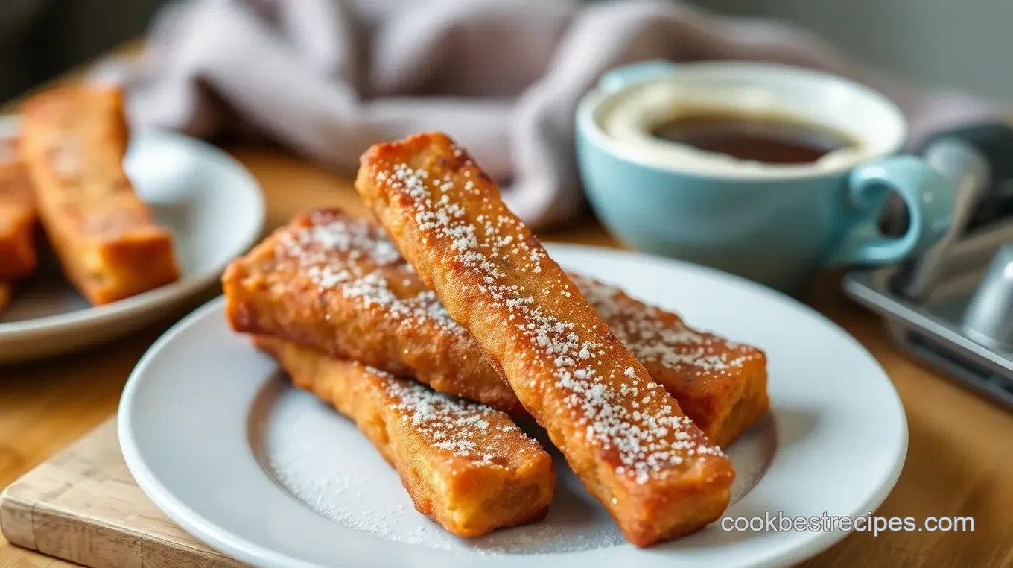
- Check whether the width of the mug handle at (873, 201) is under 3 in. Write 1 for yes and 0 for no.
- 1
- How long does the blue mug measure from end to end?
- That's around 4.8 in.
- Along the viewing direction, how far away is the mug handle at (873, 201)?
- About 20.1 in from the camera.
